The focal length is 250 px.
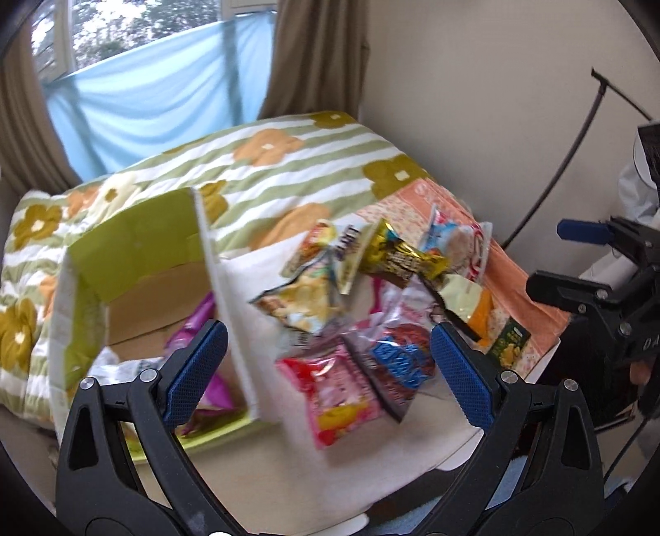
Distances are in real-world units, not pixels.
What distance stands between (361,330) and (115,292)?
15.10 inches

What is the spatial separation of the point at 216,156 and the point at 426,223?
33.98 inches

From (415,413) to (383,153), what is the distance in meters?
0.918

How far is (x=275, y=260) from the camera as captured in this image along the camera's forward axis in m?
0.390

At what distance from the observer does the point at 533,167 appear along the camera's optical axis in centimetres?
60.7

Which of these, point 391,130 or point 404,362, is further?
point 391,130

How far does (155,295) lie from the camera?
0.322m

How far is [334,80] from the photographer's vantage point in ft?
3.981

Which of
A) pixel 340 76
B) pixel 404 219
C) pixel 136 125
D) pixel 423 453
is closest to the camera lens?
pixel 423 453

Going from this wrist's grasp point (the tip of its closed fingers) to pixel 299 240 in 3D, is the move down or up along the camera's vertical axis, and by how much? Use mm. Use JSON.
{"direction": "up", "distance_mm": 58}

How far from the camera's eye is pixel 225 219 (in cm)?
70.2

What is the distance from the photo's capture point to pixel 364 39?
1033mm

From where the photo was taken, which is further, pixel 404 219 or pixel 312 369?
pixel 404 219

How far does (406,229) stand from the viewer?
44.8 cm

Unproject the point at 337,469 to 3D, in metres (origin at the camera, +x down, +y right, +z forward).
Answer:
(0.231, 0.009, 0.201)

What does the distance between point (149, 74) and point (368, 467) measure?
159.5cm

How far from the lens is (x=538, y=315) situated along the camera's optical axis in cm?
28.0

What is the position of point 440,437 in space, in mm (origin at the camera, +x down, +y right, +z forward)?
(217, 132, 221)

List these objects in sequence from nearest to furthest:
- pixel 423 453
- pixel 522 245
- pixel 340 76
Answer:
pixel 423 453
pixel 522 245
pixel 340 76

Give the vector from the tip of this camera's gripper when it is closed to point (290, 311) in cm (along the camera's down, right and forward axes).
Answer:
(3.0, -4.3, 15.2)

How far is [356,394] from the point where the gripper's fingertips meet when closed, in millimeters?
135

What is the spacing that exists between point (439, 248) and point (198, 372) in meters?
0.345

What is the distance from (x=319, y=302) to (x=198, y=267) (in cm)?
20.7

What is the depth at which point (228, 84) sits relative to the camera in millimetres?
1062

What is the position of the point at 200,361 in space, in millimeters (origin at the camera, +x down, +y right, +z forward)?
(41, -49, 82)

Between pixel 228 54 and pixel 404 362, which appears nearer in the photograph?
pixel 404 362

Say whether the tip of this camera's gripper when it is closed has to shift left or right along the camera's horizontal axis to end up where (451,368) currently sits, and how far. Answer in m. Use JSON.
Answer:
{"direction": "right", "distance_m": 0.052}
